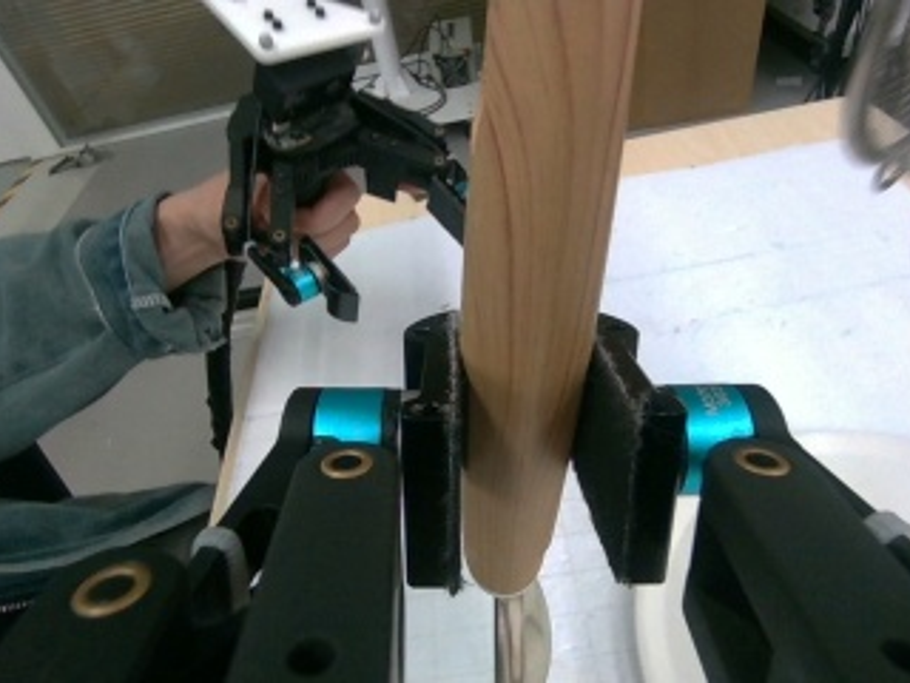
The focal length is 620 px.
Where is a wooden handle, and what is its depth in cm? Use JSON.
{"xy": [558, 41], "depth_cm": 6.6}
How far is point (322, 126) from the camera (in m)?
0.32
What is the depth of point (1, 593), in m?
0.36
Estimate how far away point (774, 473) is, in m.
0.07
